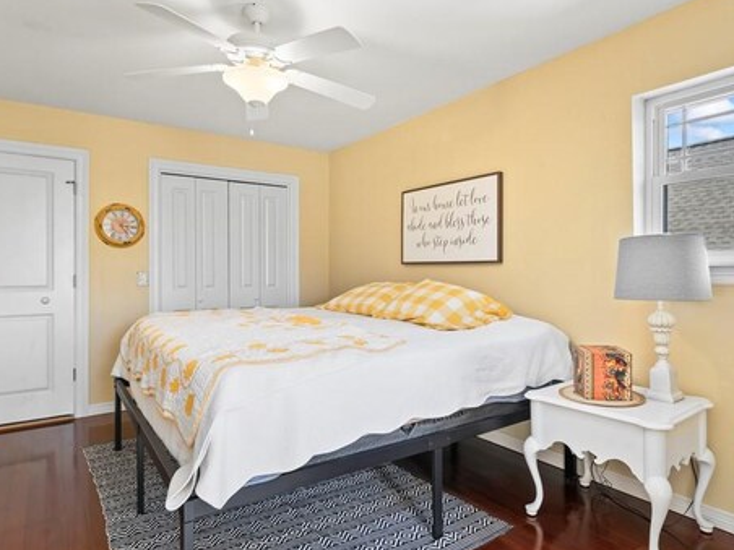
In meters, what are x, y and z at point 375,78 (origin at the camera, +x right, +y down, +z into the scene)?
(0.07, -1.24, 3.05)

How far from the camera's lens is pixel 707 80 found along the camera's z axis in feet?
6.90

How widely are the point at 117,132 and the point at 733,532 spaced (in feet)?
15.3

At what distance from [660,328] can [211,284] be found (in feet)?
11.8

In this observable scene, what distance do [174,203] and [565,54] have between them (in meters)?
3.25

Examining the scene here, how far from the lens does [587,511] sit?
2206 millimetres

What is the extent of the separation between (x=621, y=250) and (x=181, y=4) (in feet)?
7.33

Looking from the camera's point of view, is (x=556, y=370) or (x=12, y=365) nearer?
(x=556, y=370)

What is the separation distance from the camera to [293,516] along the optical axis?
225cm

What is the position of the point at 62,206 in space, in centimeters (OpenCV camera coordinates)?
(-230, -52, 381)

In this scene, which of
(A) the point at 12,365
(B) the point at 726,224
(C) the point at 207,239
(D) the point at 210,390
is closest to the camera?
(D) the point at 210,390

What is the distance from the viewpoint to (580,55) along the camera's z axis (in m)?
2.59

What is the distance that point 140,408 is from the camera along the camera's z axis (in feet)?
7.81

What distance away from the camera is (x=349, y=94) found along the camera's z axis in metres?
2.37

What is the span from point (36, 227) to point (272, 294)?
1908 mm

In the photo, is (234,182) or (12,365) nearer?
(12,365)

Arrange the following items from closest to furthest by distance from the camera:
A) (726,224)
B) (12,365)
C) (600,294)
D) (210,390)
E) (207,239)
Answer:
(210,390), (726,224), (600,294), (12,365), (207,239)

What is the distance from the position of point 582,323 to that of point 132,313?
3.45 meters

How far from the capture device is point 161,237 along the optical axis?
4192 mm

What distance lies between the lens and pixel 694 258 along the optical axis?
182 cm

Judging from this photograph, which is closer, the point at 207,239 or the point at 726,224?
the point at 726,224

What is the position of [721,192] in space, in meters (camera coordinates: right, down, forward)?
(1.61, -0.38, 2.08)

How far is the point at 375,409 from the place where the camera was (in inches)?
71.7
